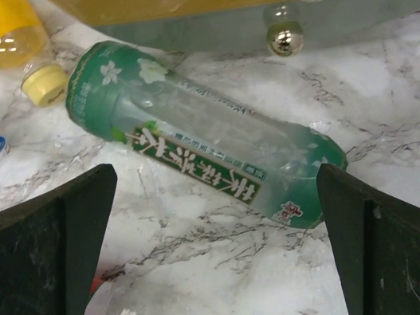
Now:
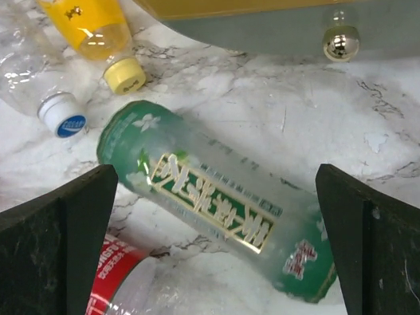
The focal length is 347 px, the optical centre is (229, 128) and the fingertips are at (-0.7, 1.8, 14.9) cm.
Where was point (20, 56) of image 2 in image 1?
out of view
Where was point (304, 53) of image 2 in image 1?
[244, 48]
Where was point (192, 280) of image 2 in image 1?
[152, 295]
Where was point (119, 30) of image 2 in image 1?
[34, 33]
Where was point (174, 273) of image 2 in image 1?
[131, 292]
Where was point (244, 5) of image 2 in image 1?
[187, 6]
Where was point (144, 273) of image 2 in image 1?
[100, 302]
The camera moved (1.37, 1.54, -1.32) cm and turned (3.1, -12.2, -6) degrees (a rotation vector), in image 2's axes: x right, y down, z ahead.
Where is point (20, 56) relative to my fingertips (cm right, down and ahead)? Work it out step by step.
Same point in image 1: out of view, so can't triangulate
Estimated depth ≈ 30.6 cm
Right of the camera ≈ -18.7 cm
Down from the camera ≈ -6.4 cm
From the fingertips = (right, down, depth) − fingertips = (-18.7, -6.4, 30.6) − (-0.7, 1.8, 14.9) = (-18.0, -8.2, 15.7) cm
Between the fingers? no
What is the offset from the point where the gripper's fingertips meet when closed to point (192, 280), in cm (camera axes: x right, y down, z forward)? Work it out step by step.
Same point in image 1: (152, 295)
Lens distortion: small
With the camera's turn undone = (152, 295) rotated by (-3.1, 12.2, 6) degrees = (208, 308)
Shift in y = 308 − 280 = 28 px
Pixels from centre = 308 − 128 = 180 px
Depth = (focal length × move down − pixels from centre × move ahead) ÷ shift = (347 × 1.54 − 180 × (-1.32)) ÷ 28 = (534.38 − (-237.6)) ÷ 28 = 771.98 ÷ 28 = 27.6 cm
Right of the camera = (x − centre x) × depth ÷ focal length = (192 − 229) × 27.6 ÷ 347 = -2.9 cm
Down from the camera = (y − centre y) × depth ÷ focal length = (280 − 128) × 27.6 ÷ 347 = 12.1 cm
From the fingertips = (right, down, depth) − fingertips = (-2.9, 12.1, 27.6) − (-0.7, 1.8, 14.9) = (-2.2, 10.3, 12.7) cm
Between the fingers? no
